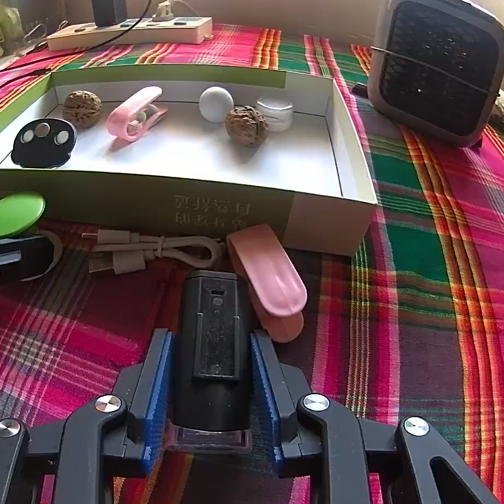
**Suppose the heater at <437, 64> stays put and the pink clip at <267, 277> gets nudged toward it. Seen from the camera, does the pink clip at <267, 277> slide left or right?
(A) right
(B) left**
(A) right

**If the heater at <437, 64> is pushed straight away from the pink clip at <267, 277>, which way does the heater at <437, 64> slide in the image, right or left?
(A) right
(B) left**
(A) right

